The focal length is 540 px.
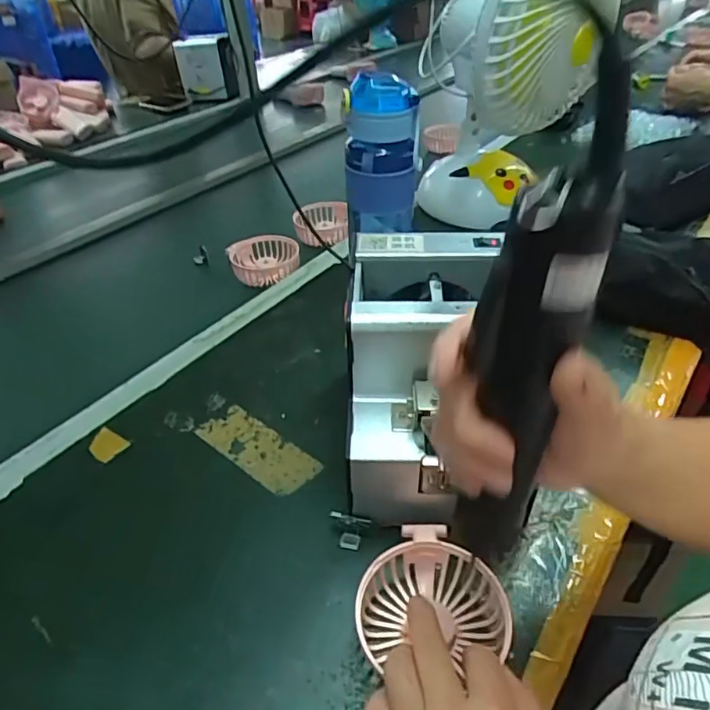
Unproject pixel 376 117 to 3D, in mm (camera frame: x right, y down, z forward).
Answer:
(20, -221, 505)

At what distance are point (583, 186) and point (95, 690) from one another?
1.219 ft

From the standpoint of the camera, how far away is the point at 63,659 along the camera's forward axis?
13.37 inches

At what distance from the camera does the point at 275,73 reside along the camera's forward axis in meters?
1.664

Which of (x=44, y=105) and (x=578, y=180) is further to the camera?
(x=44, y=105)

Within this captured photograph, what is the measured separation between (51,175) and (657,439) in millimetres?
1171

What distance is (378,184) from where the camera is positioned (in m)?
0.536

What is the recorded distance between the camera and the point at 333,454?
446mm

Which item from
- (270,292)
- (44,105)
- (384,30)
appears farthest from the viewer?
(384,30)

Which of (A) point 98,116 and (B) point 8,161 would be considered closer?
(B) point 8,161

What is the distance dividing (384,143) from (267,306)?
0.217m

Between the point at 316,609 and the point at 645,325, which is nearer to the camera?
the point at 316,609

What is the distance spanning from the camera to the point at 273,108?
1313mm

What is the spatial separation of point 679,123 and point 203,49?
1.023 metres

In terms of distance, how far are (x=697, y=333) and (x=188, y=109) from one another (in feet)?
4.023

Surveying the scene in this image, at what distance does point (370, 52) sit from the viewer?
1.737 metres

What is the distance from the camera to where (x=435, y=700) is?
260 mm

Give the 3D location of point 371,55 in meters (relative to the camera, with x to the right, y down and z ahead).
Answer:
(0.051, -0.955, 1.728)

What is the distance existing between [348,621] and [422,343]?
0.184m

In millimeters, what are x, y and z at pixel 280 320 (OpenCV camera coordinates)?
(-80, -36, 580)

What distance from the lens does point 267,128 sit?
4.287 ft

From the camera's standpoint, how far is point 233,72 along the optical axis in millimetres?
1302

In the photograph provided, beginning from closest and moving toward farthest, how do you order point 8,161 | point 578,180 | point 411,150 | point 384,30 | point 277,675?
point 578,180 → point 277,675 → point 411,150 → point 8,161 → point 384,30
